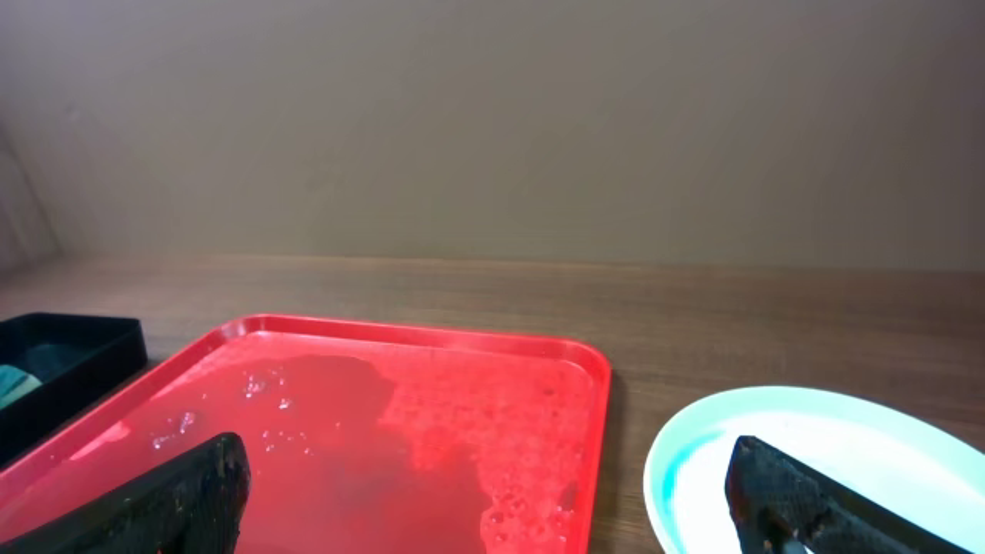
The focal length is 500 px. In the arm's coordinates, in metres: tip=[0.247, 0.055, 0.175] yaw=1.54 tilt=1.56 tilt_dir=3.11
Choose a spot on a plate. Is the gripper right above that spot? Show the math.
Plate: pixel (862, 448)
Spot straight below the gripper: below the image
Error right in the image ≈ 0.221 m
Error up in the image ≈ 0.168 m
Image right, in the arm's axes = (cos(yaw), sin(yaw)) = (cos(1.54), sin(1.54)) = (0.031, 1.000)
Image up, in the arm's axes = (-sin(yaw), cos(yaw)) = (-1.000, 0.031)
Move = error right × image right + error up × image up = 0.221 × (0.031, 1.000) + 0.168 × (-1.000, 0.031) = (-0.161, 0.226) m
New position = tip + move = (0.247, 0.055) + (-0.161, 0.226) = (0.086, 0.281) m
Length of the move = √((-0.161)² + 0.226²) = 0.277 m
Lined up (within 0.02 m)? 0.277 ≥ 0.02, so no
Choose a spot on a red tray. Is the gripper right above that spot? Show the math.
Red tray: pixel (417, 416)
Spot straight below the gripper: below the image
Error right in the image ≈ -0.073 m
Error up in the image ≈ 0.233 m
Image right, in the arm's axes = (cos(yaw), sin(yaw)) = (cos(1.54), sin(1.54)) = (0.031, 1.000)
Image up, in the arm's axes = (-sin(yaw), cos(yaw)) = (-1.000, 0.031)
Move = error right × image right + error up × image up = -0.073 × (0.031, 1.000) + 0.233 × (-1.000, 0.031) = (-0.235, -0.066) m
New position = tip + move = (0.247, 0.055) + (-0.235, -0.066) = (0.012, -0.011) m
Length of the move = √((-0.235)² + (-0.066)²) = 0.244 m
Lined up (within 0.02 m)? 0.244 ≥ 0.02, so no
